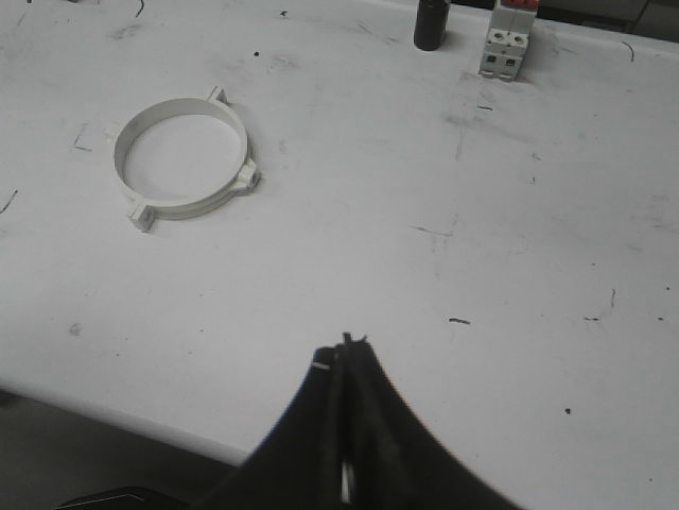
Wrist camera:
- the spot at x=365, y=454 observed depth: 7.7 cm
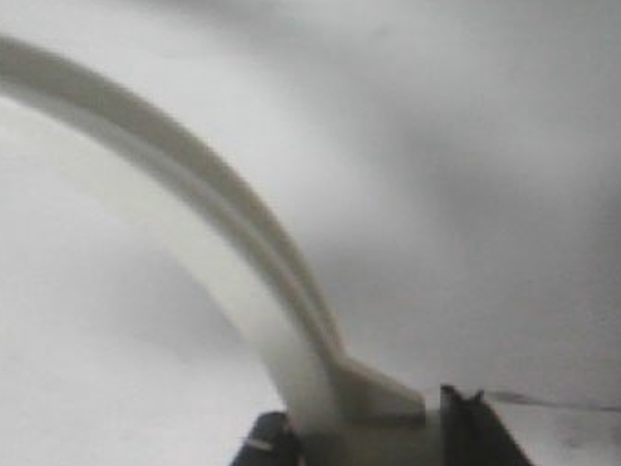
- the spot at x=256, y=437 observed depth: 10.4 cm
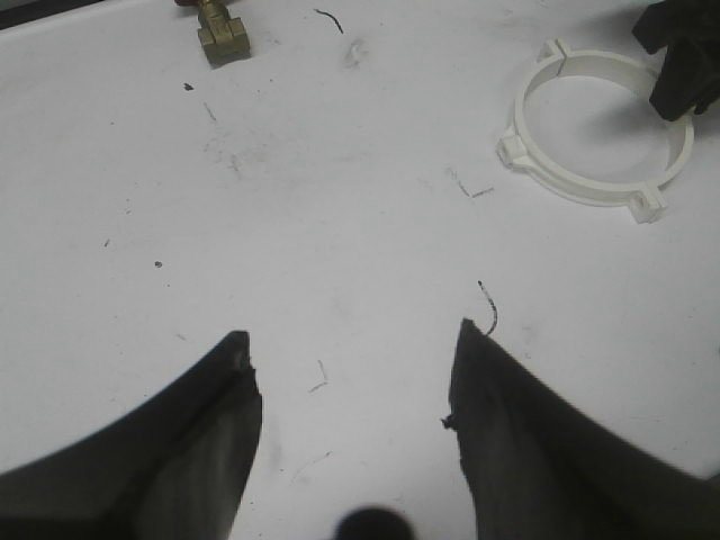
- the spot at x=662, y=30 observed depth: 31.2 cm
